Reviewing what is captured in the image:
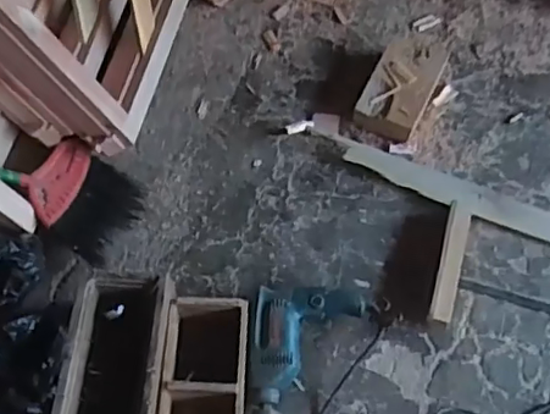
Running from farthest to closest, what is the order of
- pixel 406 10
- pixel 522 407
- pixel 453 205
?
pixel 406 10 → pixel 453 205 → pixel 522 407

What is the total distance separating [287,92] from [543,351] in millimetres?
687

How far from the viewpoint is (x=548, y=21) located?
1.56 meters

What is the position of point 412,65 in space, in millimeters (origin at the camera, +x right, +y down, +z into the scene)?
(265, -274, 1403)

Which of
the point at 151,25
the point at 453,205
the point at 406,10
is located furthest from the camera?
the point at 406,10

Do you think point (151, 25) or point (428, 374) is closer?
point (428, 374)

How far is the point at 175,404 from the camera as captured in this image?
1.11 meters

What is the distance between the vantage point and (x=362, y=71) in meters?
1.40

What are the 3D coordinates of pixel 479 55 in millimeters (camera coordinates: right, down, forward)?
(419, -311, 1503)

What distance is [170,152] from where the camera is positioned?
1.38m

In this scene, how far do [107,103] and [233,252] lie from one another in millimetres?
370

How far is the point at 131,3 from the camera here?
1.44 m

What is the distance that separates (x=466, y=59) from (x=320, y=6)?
0.33m

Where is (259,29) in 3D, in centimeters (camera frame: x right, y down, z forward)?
(-3.7, -38.5, 154.7)

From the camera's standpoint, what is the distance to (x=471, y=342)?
121.2 centimetres

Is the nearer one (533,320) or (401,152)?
(533,320)

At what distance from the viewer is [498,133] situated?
141.8 centimetres

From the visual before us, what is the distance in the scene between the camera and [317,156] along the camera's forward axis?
1.39 meters

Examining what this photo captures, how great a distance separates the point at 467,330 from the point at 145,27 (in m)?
0.84

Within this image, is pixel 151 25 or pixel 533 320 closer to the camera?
pixel 533 320

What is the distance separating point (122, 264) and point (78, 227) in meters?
0.11

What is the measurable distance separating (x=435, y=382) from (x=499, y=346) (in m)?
0.13

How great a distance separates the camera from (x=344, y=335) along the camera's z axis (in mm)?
1213
